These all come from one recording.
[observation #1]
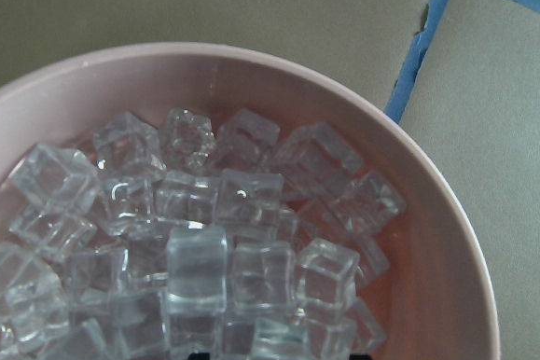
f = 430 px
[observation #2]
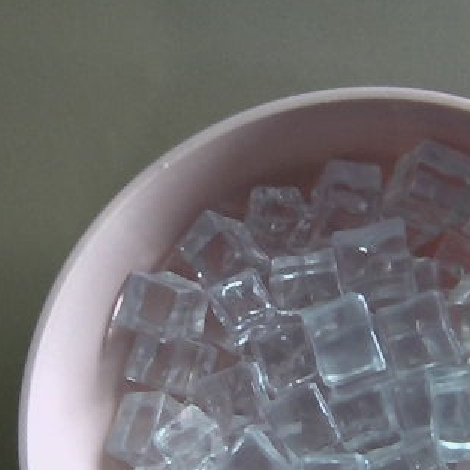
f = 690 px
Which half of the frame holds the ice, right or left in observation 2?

right

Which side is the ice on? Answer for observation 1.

left

